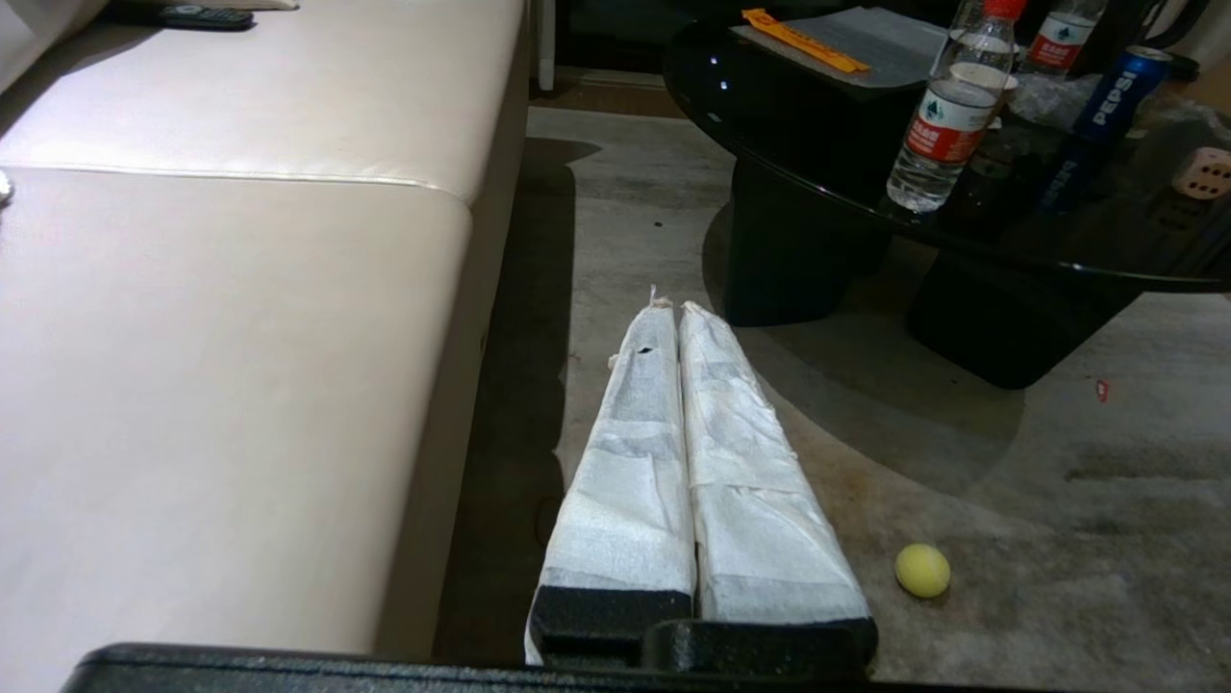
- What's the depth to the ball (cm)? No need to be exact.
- Somewhere near 80cm.
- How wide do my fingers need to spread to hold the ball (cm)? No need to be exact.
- I'd estimate 7cm.
